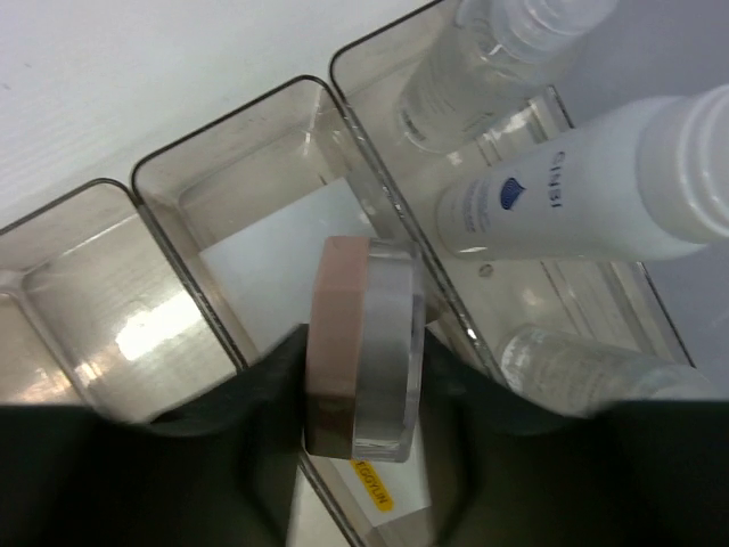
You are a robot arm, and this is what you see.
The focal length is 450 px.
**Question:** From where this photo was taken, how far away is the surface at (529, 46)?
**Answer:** approx. 12.8 centimetres

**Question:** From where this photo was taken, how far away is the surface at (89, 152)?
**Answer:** approx. 20.2 centimetres

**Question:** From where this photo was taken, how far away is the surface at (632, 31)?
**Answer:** approx. 21.7 centimetres

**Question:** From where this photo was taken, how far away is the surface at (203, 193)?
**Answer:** approx. 21.0 centimetres

